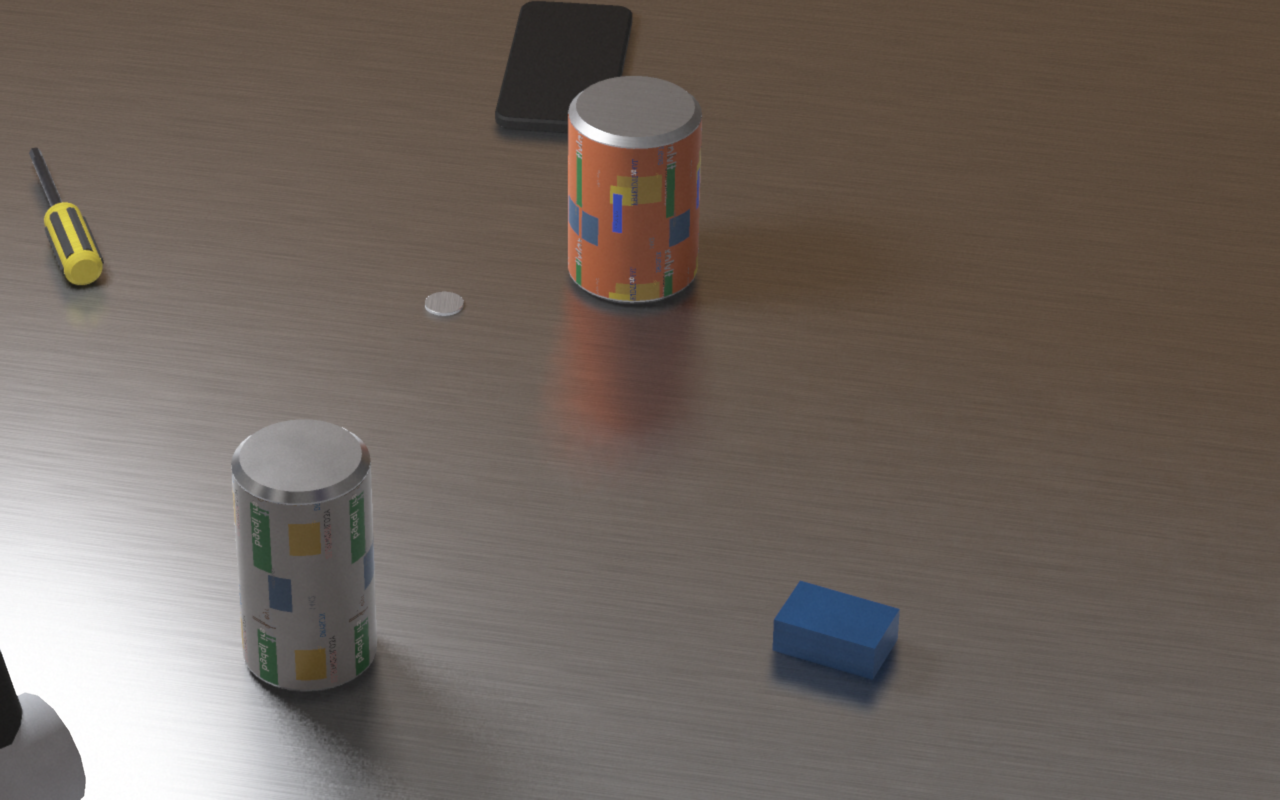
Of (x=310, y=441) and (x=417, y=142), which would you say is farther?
(x=417, y=142)

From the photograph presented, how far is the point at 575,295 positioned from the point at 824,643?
349mm

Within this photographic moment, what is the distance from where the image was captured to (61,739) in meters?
1.57

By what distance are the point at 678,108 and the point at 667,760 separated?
43.5 centimetres

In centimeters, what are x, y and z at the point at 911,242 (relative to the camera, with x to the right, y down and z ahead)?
(15.7, -9.1, 211.9)

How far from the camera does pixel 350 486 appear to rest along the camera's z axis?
172.1cm

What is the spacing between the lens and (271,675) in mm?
1777

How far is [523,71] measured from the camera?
2256mm

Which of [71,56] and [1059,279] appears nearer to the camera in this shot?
[1059,279]

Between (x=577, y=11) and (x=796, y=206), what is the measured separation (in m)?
0.25

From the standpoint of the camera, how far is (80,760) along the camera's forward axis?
1.57 m

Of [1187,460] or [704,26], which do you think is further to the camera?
[704,26]

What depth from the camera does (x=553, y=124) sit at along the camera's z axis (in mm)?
2209

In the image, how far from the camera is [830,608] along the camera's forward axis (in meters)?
1.81

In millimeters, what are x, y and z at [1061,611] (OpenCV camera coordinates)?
(212, 107, 1843)

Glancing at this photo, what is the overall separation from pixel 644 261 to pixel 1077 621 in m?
0.35

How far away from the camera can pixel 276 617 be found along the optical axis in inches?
69.03

